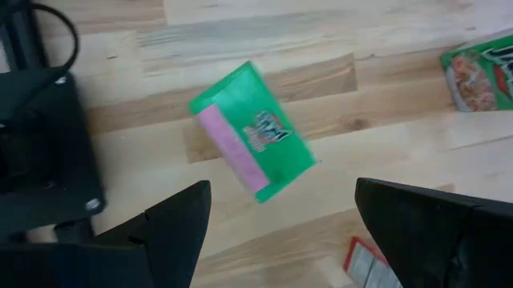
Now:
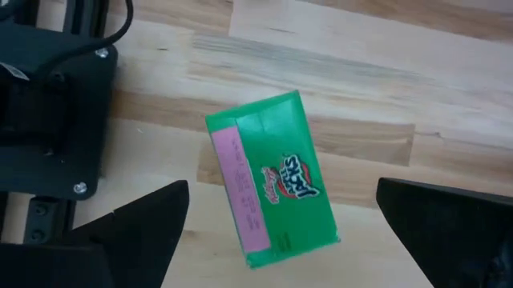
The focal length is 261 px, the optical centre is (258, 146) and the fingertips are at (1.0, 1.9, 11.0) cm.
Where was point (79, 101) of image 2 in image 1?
[57, 130]
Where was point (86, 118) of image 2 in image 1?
[70, 143]
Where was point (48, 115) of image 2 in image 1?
[35, 152]
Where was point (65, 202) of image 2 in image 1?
[83, 219]
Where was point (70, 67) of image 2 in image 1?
[34, 102]
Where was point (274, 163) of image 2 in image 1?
[251, 121]
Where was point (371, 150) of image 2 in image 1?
[324, 86]
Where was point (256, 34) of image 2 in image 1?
[192, 16]
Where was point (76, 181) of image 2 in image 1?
[85, 200]
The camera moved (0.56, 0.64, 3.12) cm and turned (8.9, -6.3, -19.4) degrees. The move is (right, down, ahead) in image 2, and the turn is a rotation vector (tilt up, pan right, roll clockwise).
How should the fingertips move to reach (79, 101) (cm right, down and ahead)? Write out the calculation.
Match in image 1: (57, 130)
Lens distortion: small
With the camera's turn undone = (57, 130) rotated by (-8.9, 6.3, 19.4) degrees = (110, 114)
Shift in x = 110 - 79 = 31 px
Pixels from centre = 110 - 258 = -148 px
Depth = (focal length * move right - pixels from centre * move ahead) / shift = (261 * 0.56 - (-148) * 3.12) / 31 = (146.16 - (-461.76)) / 31 = 607.92 / 31 = 19.6 cm
Right of the camera ≈ -13.6 cm
Down from the camera ≈ -3.4 cm
From the fingertips = (right, down, depth) - fingertips = (-13.6, -3.4, 19.6) - (1.0, 1.9, 11.0) = (-14.6, -5.3, 8.6) cm
Is that point where the fingertips would close? no
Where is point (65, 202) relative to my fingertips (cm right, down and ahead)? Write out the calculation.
Match in image 1: (83, 219)
Lens distortion: small
With the camera's turn undone = (83, 219) rotated by (-8.9, 6.3, 19.4) degrees = (96, 200)
Shift in x = 96 - 65 = 31 px
Pixels from centre = 96 - 258 = -162 px
Depth = (focal length * move right - pixels from centre * move ahead) / shift = (261 * 0.56 - (-162) * 3.12) / 31 = (146.16 - (-505.44)) / 31 = 651.6 / 31 = 21.0 cm
Right of the camera ≈ -15.8 cm
Down from the camera ≈ 4.6 cm
From the fingertips = (right, down, depth) - fingertips = (-15.8, 4.6, 21.0) - (1.0, 1.9, 11.0) = (-16.8, 2.7, 10.0) cm
Is that point where the fingertips would close? no
